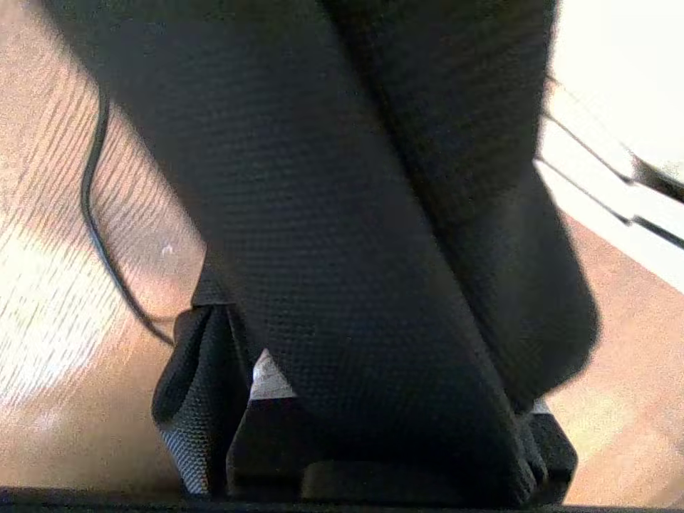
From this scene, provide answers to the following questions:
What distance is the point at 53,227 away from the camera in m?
0.46

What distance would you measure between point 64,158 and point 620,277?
3.120 ft

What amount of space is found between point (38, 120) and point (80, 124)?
32 millimetres

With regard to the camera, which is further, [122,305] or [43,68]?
[122,305]

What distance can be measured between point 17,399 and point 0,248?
202 millimetres

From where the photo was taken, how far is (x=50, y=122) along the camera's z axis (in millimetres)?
410

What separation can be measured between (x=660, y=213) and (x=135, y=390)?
2.324ft

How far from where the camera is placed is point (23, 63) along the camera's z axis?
0.38 metres

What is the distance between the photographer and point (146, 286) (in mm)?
532

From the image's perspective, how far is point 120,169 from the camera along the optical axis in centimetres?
45.4

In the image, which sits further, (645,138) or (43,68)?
(645,138)

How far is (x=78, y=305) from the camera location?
510 millimetres

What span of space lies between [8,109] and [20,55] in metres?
0.05

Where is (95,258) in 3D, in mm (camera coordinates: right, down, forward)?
(-262, 2, 490)

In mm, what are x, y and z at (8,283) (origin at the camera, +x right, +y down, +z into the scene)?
(-341, 28, 468)

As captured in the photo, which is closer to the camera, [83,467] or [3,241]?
[3,241]

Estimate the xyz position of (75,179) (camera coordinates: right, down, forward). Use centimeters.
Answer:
(-25.7, -7.4, 44.2)

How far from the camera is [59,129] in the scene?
415mm

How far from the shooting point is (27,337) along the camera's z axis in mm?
503

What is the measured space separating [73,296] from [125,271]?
0.06m

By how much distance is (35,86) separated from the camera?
0.39 meters
